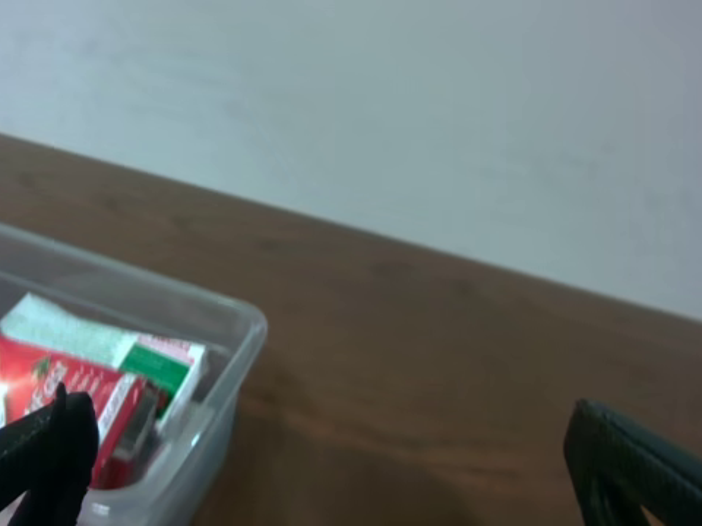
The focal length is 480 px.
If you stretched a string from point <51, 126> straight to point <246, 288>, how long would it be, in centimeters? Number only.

40.4

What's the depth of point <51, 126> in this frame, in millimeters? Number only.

615

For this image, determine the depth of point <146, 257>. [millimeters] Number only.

454

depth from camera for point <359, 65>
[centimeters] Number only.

51.7

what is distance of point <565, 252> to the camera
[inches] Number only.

22.8

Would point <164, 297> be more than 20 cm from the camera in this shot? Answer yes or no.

Yes.

